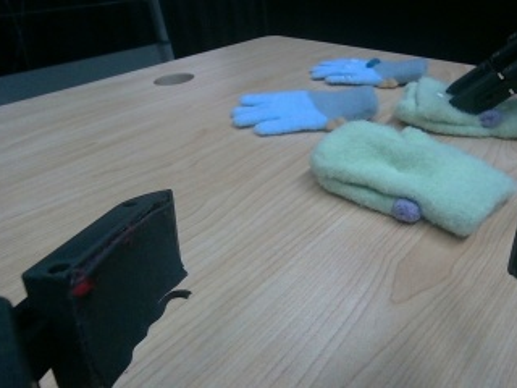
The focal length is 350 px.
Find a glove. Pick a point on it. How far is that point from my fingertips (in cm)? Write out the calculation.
Where the fingertips would meet: at (341, 217), depth ≈ 11.4 cm
Glove: at (281, 112), depth ≈ 31.5 cm
Forward = object depth − fingertip depth = 31.5 − 11.4 = 20.1 cm
Right of the fingertips ≈ -3.6 cm
Down from the fingertips ≈ -8.1 cm
Total distance = √(forward² + right² + down²) = √(20.1² + (-3.6)² + (-8.1)²) = 22.0 cm
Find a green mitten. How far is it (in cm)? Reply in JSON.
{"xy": [514, 120], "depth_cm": 27.0}
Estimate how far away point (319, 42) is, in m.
0.573
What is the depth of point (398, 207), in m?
0.194
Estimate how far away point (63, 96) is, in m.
0.411
